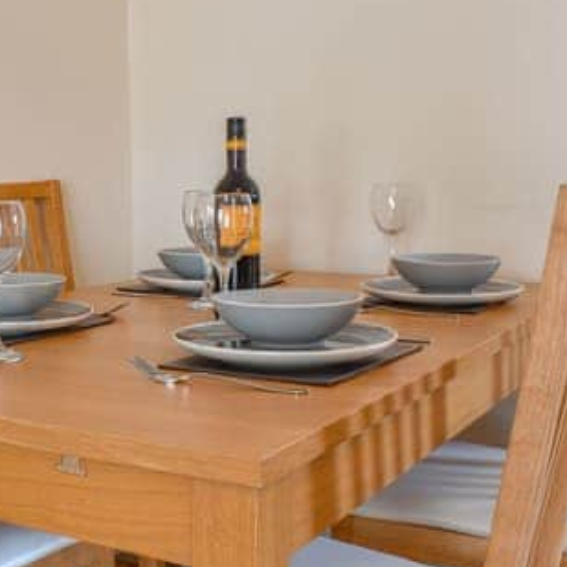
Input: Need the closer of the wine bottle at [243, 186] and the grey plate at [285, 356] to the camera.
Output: the grey plate
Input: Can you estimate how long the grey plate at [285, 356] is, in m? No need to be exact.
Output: roughly 0.27 m
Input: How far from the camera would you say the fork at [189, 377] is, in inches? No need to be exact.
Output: roughly 73 in
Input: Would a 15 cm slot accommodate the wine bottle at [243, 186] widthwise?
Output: yes
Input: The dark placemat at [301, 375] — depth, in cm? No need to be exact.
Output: roughly 182 cm
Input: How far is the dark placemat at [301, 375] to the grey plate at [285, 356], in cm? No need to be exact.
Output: roughly 3 cm
